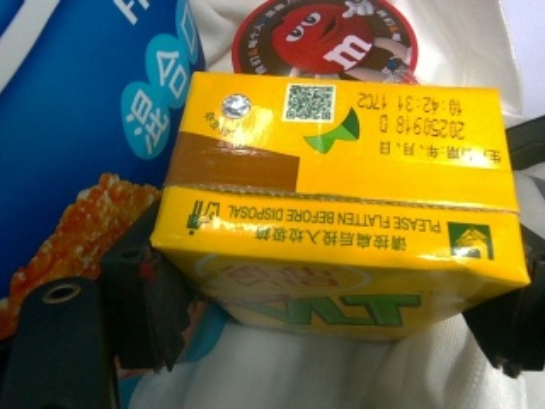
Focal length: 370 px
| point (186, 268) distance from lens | 68 millimetres |
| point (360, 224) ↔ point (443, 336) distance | 59 millimetres |
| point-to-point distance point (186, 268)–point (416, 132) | 47 millimetres |
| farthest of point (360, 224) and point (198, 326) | point (198, 326) |
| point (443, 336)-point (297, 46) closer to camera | point (443, 336) |
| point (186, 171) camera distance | 62 millimetres |
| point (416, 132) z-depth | 61 millimetres |
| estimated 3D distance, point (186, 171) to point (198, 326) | 81 millimetres |
